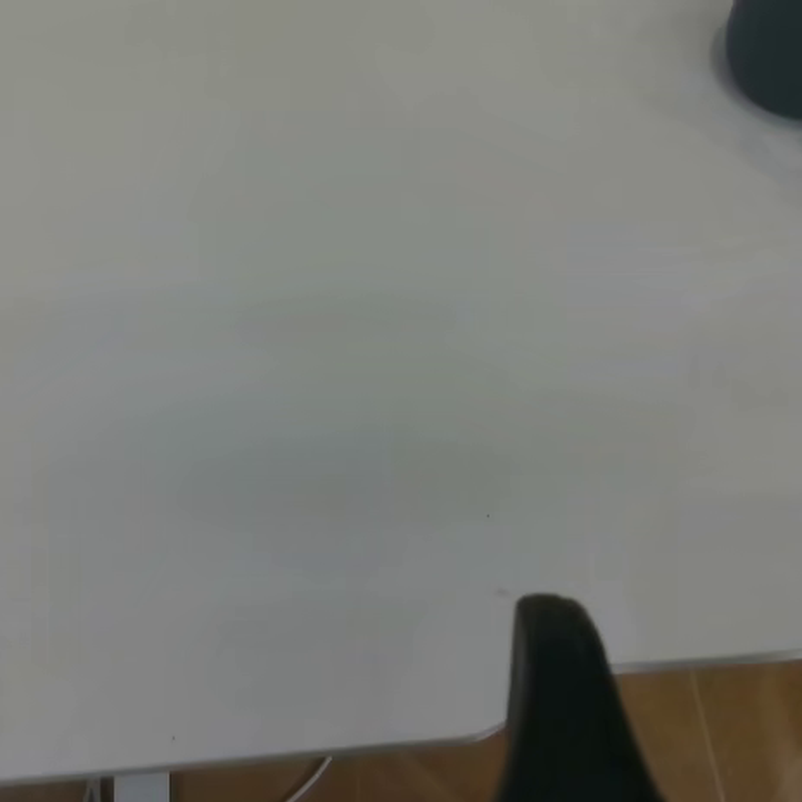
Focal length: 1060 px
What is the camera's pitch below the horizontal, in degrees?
63°
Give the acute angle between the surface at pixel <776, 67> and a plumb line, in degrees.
3°
